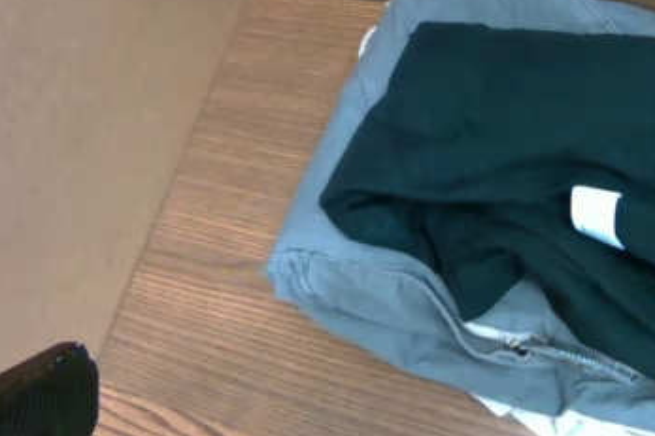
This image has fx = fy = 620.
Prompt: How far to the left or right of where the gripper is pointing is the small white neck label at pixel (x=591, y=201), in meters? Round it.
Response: 0.11 m to the right

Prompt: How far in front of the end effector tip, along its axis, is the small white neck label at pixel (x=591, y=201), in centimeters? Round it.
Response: 22 cm

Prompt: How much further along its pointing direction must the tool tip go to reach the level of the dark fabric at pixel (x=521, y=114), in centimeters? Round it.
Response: 26 cm

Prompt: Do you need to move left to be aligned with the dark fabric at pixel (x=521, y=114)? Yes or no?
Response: No

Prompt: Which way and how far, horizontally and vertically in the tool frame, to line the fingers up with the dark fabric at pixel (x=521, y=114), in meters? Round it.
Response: 0.08 m to the right / 0.06 m down

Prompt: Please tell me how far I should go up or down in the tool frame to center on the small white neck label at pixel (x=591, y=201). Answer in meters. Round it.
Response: 0.09 m down

